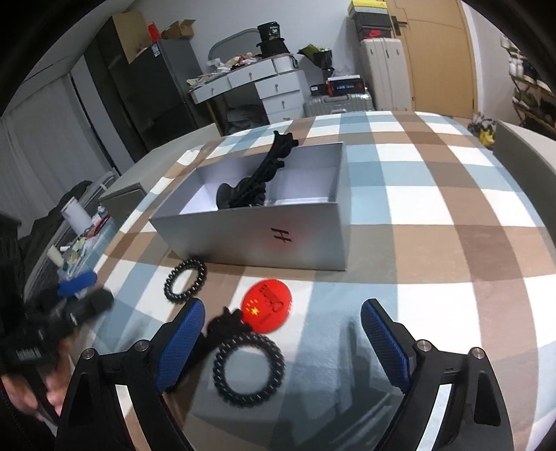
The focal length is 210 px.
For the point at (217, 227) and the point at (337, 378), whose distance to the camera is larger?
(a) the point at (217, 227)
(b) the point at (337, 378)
(a) the point at (217, 227)

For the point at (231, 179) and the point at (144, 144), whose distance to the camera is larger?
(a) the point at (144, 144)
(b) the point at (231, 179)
(a) the point at (144, 144)

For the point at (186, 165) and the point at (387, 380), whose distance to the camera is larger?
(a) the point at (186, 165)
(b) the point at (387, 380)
(a) the point at (186, 165)

